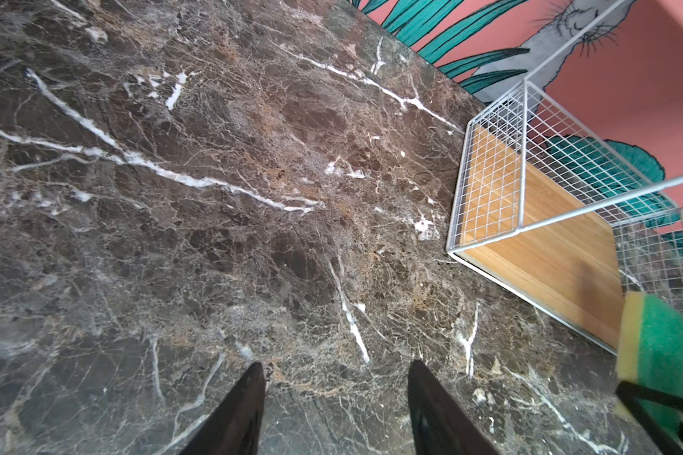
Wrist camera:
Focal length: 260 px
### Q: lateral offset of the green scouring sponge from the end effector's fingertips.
298 mm right.

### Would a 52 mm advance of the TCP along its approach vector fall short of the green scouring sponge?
Yes.

